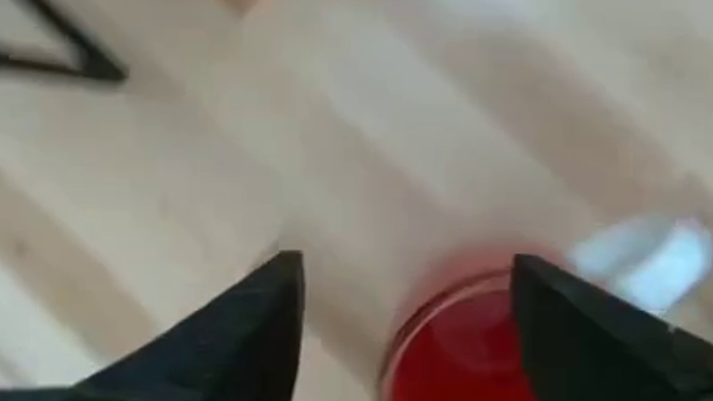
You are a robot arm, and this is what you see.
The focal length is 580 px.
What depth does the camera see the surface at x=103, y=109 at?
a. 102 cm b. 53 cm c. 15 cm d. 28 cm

d

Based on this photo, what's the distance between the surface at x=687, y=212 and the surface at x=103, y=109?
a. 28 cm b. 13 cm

a

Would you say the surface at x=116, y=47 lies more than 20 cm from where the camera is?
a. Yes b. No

a

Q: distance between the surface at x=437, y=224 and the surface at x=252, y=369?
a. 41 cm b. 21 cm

b

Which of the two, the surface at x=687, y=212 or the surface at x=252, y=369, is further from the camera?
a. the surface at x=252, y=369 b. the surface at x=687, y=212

b

